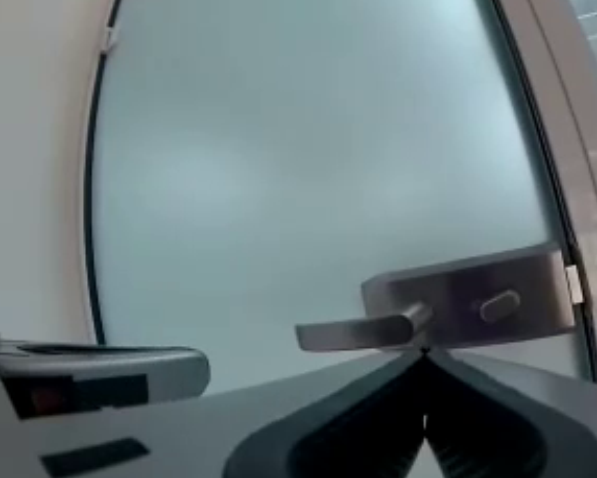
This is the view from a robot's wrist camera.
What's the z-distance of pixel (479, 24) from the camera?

21.2 cm.

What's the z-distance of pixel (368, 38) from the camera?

29.0 cm.

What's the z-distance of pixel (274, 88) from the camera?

37.2 cm.

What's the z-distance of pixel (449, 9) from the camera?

23.0 cm.

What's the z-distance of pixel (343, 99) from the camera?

30.9 cm.

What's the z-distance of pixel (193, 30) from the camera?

51.3 cm.

